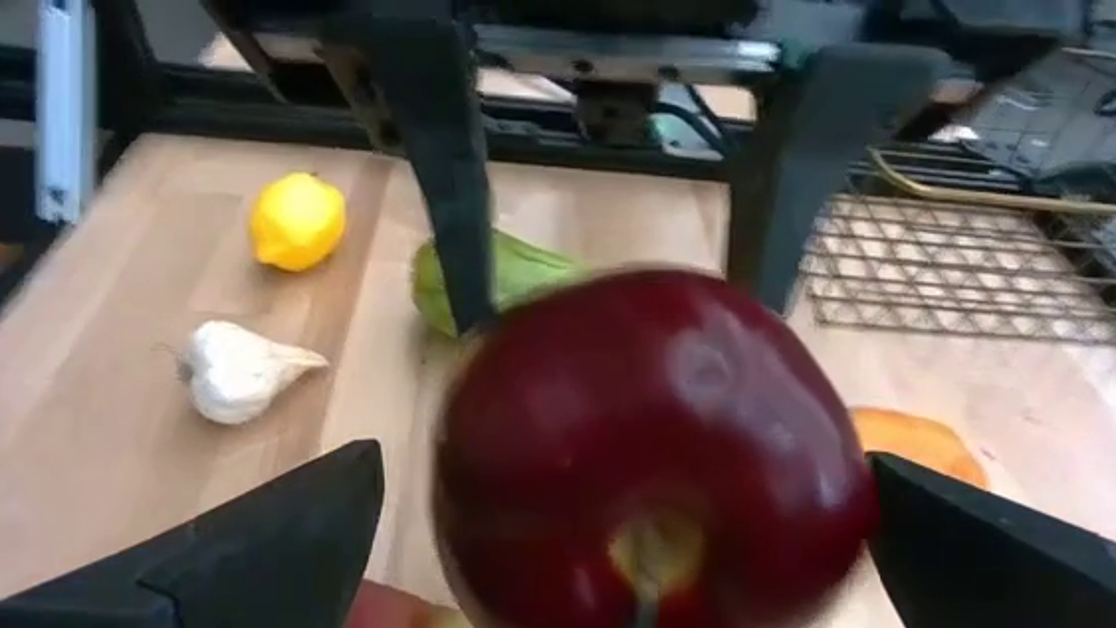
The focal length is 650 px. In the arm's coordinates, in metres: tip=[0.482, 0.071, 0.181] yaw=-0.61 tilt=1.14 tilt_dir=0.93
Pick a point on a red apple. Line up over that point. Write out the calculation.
Red apple: pixel (645, 417)
Going straight down, the gripper lands at: (631, 469)
Offset right in the picture: about -0.003 m
Offset up in the picture: about -0.012 m, after correcting for the viewing angle (in raw pixels, the point is above the landing spot)
Picture right, in the arm's axes = (cos(yaw), sin(yaw)) = (cos(-0.61), sin(-0.61)) = (0.820, -0.573)
Picture up, in the arm's axes = (-sin(yaw), cos(yaw)) = (0.573, 0.820)
Move = offset right * picture right + offset up * picture up = -0.003 * (0.820, -0.573) + (-0.012) * (0.573, 0.820) = (-0.009, -0.008) m
Goal = tip + move = (0.482, 0.071) + (-0.009, -0.008) = (0.473, 0.063) m
Length of the move = sqrt((-0.009)^2 + (-0.008)^2) = 0.012 m
Lined up before moving (within 0.02 m)? 0.012 < 0.02, so yes
